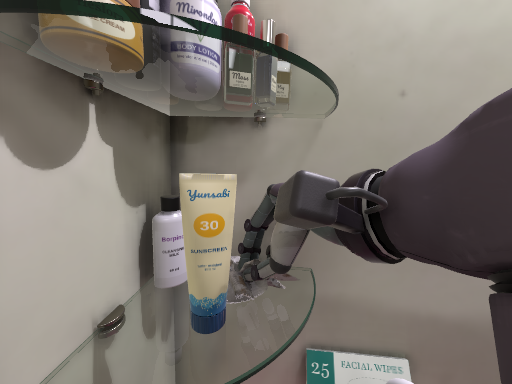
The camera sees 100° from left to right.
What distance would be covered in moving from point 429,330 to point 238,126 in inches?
16.97

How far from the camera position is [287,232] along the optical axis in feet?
0.617

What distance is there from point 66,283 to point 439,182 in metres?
0.258

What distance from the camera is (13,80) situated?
132 millimetres

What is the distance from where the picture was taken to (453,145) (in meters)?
0.099

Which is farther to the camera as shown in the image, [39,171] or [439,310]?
[439,310]

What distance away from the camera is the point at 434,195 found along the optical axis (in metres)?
0.097

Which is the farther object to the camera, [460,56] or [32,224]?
[460,56]

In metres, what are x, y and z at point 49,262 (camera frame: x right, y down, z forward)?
(-0.152, 0.052, 0.159)

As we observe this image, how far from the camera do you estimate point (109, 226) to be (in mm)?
216

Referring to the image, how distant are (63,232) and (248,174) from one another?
0.719 ft

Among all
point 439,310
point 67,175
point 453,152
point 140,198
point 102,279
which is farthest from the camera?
point 439,310

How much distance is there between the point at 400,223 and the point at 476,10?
360mm

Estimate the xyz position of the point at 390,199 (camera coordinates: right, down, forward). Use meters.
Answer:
(0.071, 0.004, 0.115)

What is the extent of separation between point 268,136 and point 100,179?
0.212 m

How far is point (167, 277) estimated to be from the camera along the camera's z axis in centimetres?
27.0

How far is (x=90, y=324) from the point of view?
198mm

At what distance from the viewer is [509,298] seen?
0.243 feet

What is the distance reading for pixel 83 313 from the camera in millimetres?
190

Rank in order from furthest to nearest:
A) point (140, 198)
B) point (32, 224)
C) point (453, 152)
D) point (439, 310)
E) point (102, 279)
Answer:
1. point (439, 310)
2. point (140, 198)
3. point (102, 279)
4. point (32, 224)
5. point (453, 152)

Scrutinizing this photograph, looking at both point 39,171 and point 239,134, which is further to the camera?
point 239,134

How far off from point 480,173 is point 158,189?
1.031 ft

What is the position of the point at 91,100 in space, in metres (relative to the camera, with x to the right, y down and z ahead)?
(-0.143, -0.080, 0.188)
